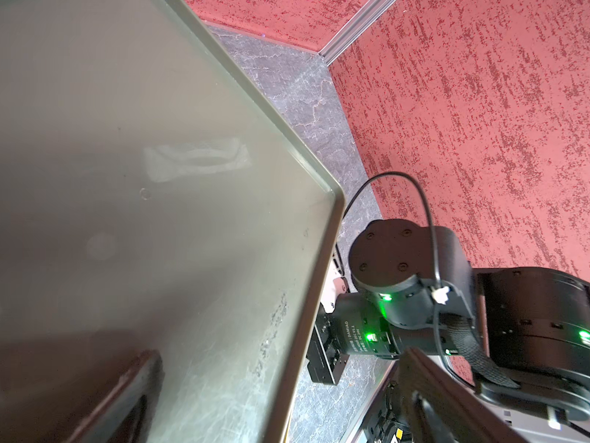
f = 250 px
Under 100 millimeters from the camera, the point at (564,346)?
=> no
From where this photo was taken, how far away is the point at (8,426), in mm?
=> approximately 67 millimeters
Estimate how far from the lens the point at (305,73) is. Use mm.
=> approximately 613 millimeters
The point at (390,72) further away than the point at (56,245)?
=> yes
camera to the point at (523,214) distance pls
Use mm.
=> approximately 570 millimeters
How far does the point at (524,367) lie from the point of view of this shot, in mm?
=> approximately 168 millimeters
